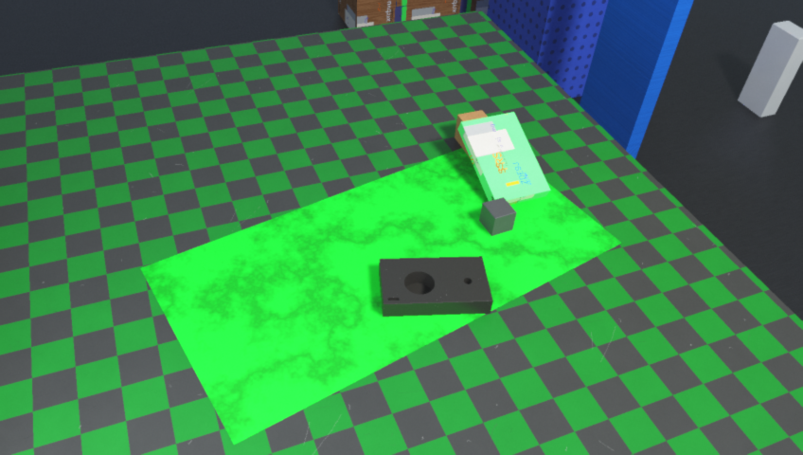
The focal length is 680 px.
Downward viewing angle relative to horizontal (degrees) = 43
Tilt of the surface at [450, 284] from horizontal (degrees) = 0
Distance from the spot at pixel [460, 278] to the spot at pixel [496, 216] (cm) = 12.9
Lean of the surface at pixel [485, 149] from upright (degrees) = 68
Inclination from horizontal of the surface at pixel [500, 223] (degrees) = 90
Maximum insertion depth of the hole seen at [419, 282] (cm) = 2.3
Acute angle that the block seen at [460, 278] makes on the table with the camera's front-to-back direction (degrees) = 82
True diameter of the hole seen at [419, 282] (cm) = 4.1
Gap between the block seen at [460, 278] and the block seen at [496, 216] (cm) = 7.0
